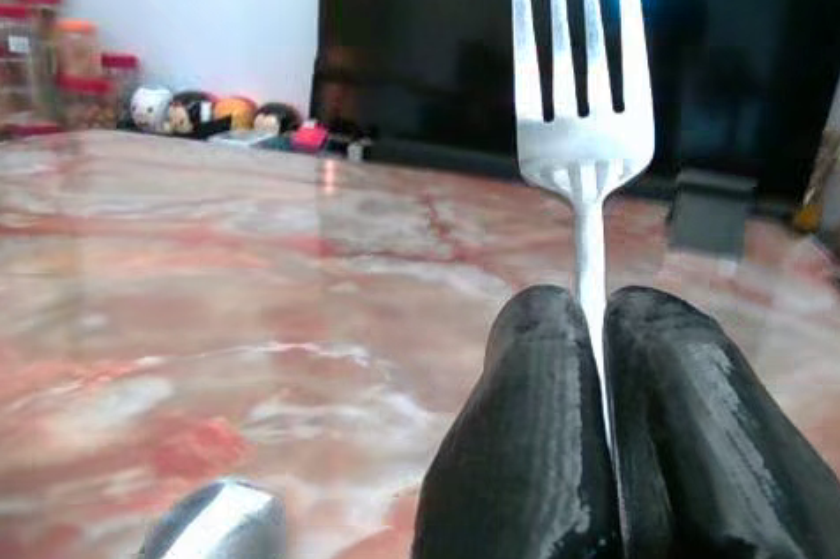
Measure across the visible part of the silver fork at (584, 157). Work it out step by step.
Real span ≈ 2.2 cm
Endpoints: (519, 160), (651, 155)
Apparent span = √((651 − 519)² + (160 − 155)²) = 132 px
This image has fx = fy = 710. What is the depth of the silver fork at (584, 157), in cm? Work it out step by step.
Distance = focal length × real span ÷ apparent span = 710 × 2.2 ÷ 132 = 11.8 cm
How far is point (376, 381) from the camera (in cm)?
34.6
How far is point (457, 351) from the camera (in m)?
0.388
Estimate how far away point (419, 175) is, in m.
0.829
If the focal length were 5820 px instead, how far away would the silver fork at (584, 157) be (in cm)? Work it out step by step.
Distance = focal length × real span ÷ apparent span = 5820 × 2.2 ÷ 132 = 97.0 cm
